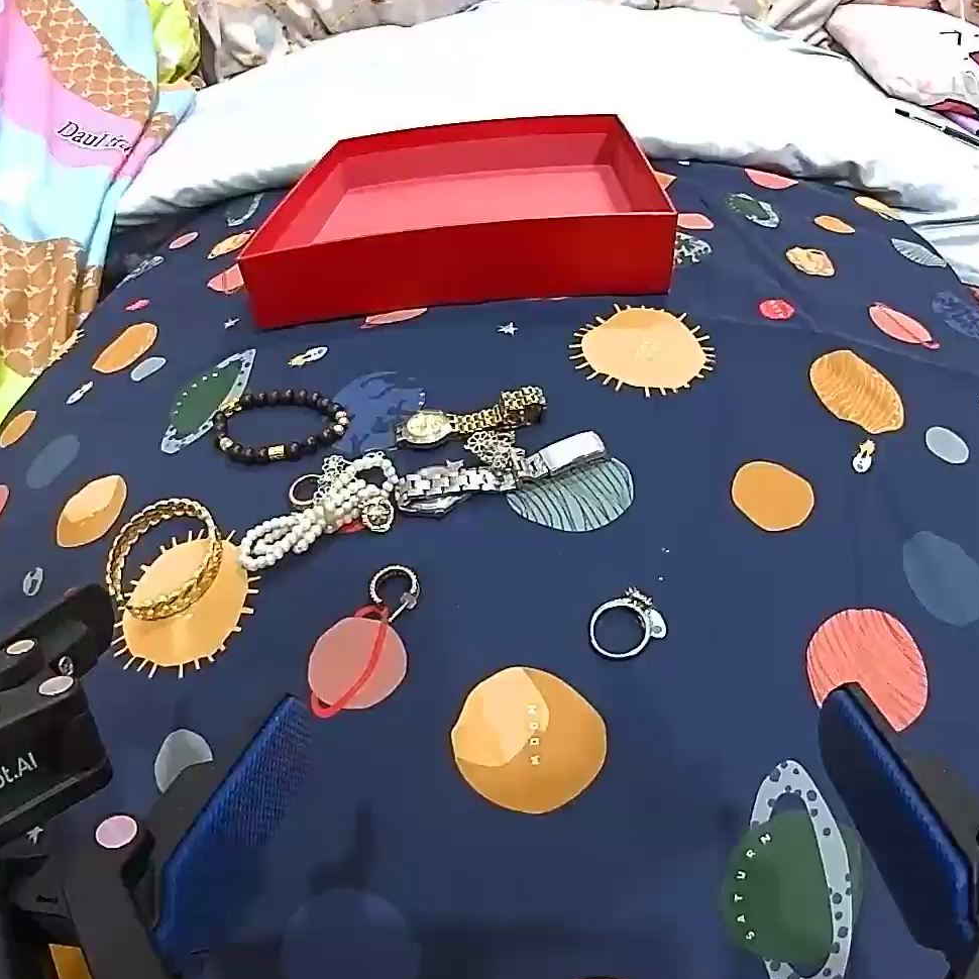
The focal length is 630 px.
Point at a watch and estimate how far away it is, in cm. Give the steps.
Location: (516, 407)
Edges: (396, 434), (545, 402)
Span in pixels = sqrt((545 - 396)**2 + (434 - 402)**2) = 152 px
Actual span ~ 6.5 cm
Depth = focal length * actual span / span in pixels = 630 * 6.5 / 152 = 26.9 cm
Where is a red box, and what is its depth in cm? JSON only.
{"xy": [488, 193], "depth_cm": 43.7}
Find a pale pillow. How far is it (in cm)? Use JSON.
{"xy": [937, 61], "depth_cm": 67.0}
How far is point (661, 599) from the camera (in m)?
0.212
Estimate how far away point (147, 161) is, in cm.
50.9
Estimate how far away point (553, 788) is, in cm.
17.2
